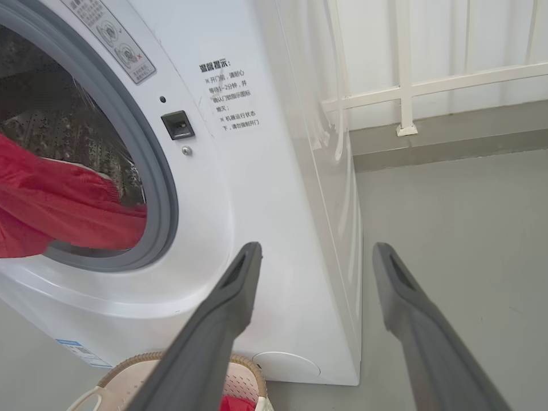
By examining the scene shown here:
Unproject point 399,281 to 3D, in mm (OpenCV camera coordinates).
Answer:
(38, 23, 79)

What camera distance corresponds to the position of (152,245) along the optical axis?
349mm

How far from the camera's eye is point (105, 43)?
0.23 meters

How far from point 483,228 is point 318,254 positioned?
1.985ft

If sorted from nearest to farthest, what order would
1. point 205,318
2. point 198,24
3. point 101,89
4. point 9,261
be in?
point 205,318, point 198,24, point 101,89, point 9,261

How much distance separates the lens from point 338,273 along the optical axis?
328 mm

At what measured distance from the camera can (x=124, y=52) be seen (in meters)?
0.23

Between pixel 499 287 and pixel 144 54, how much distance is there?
0.67 meters

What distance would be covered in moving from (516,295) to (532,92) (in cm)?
93.3

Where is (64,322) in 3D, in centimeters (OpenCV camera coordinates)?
(-37.0, 20.7, 51.0)

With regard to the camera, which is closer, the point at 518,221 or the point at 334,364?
the point at 334,364

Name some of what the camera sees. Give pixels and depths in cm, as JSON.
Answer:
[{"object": "white railing", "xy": [406, 86], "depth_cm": 97.5}]

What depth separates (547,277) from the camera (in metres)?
0.48

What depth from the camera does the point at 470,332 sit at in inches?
17.47

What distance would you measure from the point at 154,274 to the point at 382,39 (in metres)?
1.04

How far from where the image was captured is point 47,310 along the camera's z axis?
0.50m

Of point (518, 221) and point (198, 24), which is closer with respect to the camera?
point (198, 24)

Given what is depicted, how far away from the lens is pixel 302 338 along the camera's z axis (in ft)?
1.19
